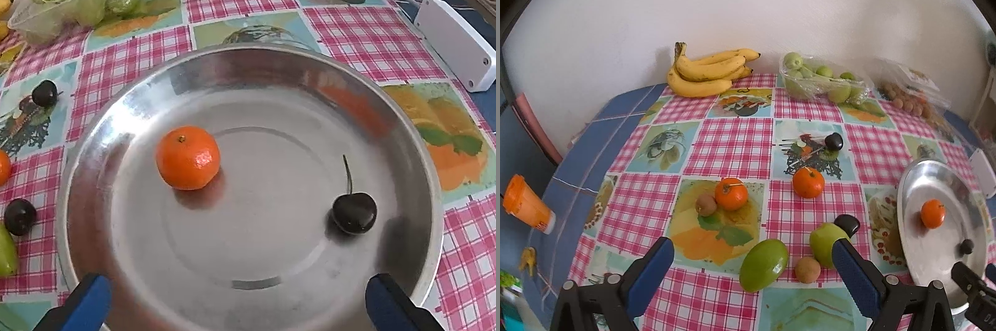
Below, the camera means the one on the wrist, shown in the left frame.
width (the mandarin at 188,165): 40 millimetres
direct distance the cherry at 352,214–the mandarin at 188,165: 100 millimetres
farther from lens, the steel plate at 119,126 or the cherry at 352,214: The steel plate
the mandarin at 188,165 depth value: 175 millimetres
